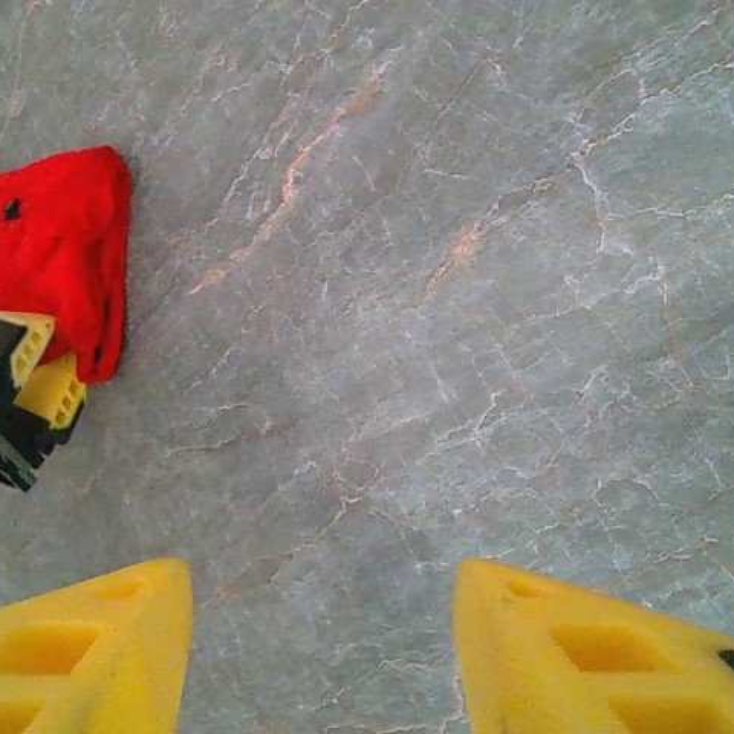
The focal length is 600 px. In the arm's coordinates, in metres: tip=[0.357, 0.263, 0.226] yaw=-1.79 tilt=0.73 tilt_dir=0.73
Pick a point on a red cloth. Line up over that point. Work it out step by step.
Red cloth: pixel (34, 240)
Going straight down, the gripper lands at: (600, 420)
Offset right in the image: about -0.335 m
Offset up in the image: about 0.100 m
Image right, in the arm's axes = (cos(yaw), sin(yaw)) = (cos(-1.79), sin(-1.79)) = (-0.217, -0.976)
Image up, in the arm's axes = (-sin(yaw), cos(yaw)) = (0.976, -0.217)
Move = offset right * image right + offset up * image up = -0.335 * (-0.217, -0.976) + 0.100 * (0.976, -0.217) = (0.170, 0.305) m
New position = tip + move = (0.357, 0.263) + (0.170, 0.305) = (0.527, 0.568) m
Length of the move = sqrt(0.170^2 + 0.305^2) = 0.349 m
Lined up to begin with (within 0.02 m)? 0.349 >= 0.02, so no
